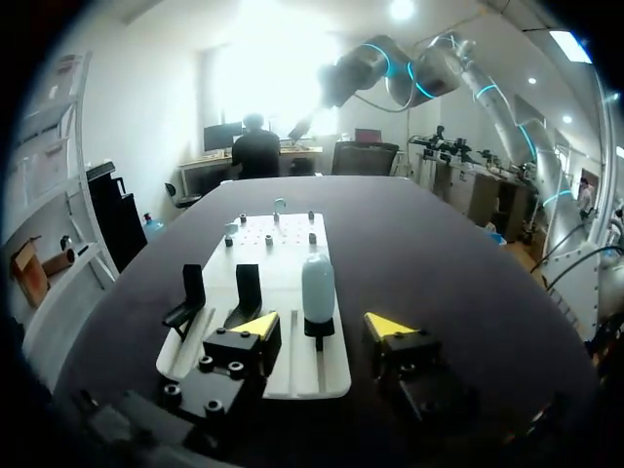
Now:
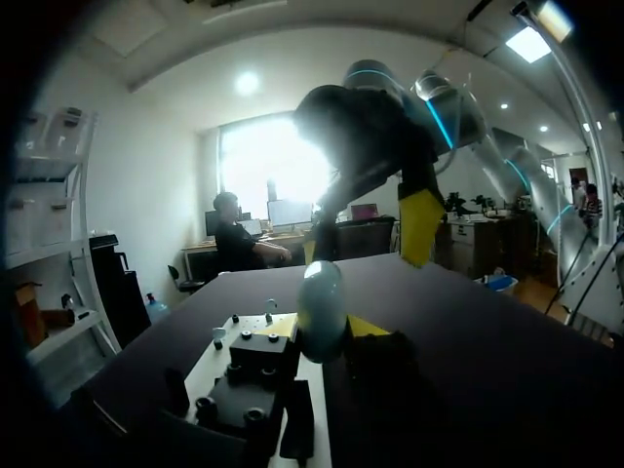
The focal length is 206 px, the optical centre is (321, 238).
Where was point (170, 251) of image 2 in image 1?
[167, 169]
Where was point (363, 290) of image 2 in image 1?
[364, 202]
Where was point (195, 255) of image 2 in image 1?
[192, 171]
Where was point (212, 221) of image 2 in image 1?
[209, 136]
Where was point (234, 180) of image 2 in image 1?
[236, 96]
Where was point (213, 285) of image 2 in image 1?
[215, 192]
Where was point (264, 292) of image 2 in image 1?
[269, 196]
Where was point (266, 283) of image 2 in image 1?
[270, 189]
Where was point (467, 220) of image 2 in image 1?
[469, 168]
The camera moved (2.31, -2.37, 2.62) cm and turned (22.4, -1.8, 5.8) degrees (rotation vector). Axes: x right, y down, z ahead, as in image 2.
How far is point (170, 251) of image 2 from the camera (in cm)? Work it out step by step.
Match in image 1: (167, 169)
Lens distortion: too large to triangulate
Estimated depth ≈ 186.2 cm
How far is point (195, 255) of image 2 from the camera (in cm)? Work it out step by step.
Match in image 1: (192, 171)
Lens distortion: too large to triangulate
Estimated depth ≈ 217.0 cm
